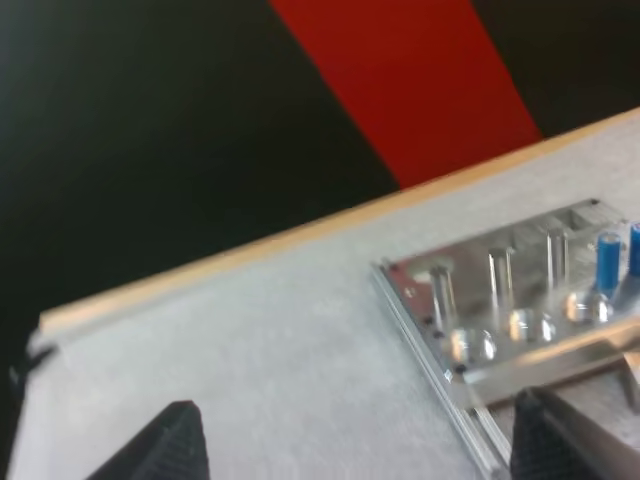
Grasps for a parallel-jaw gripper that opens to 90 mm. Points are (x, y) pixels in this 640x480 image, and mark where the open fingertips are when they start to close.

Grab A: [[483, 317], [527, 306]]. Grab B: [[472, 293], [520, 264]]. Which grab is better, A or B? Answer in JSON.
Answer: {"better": "B", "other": "misses"}

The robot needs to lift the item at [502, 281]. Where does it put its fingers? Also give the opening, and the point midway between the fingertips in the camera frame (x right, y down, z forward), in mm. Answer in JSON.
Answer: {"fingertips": [[465, 282], [538, 277]], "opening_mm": 62, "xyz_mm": [150, 26, 544]}

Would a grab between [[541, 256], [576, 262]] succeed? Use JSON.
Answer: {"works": true}

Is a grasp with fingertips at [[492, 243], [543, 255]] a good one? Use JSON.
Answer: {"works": false, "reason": "misses"}

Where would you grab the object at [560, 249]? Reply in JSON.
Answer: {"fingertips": [[534, 261], [579, 260]]}

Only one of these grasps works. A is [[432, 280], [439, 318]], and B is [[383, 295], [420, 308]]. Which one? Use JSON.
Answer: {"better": "A", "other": "finger_hits_object"}

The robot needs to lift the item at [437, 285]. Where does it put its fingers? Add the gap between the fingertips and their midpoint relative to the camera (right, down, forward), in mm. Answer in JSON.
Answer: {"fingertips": [[426, 304], [460, 291]], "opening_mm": 33, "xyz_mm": [98, 41, 538]}

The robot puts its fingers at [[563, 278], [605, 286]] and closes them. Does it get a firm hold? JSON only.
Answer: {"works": false, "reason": "misses"}

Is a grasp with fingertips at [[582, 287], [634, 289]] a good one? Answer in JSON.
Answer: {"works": false, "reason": "misses"}

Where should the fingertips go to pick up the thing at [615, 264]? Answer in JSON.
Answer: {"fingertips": [[583, 265], [634, 267]]}

